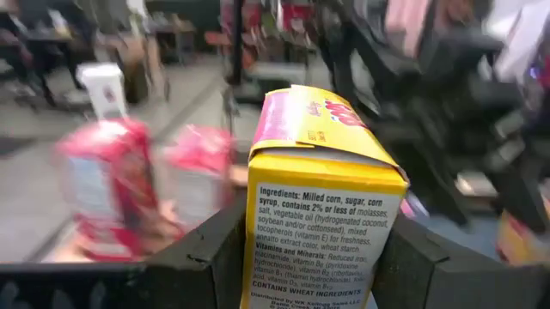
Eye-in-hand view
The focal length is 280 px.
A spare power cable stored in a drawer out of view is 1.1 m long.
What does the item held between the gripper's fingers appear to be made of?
Thin cardboard
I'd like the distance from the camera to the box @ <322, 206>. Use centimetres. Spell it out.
Seven centimetres
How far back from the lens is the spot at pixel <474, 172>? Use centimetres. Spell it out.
Thirty centimetres
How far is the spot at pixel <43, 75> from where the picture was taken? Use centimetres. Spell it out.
Three hundred thirty-five centimetres
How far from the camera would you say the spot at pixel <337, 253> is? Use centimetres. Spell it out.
Eight centimetres
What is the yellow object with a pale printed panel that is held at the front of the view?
A small cereal box
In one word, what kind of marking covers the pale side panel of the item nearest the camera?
Text
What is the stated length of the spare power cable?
1.1 m
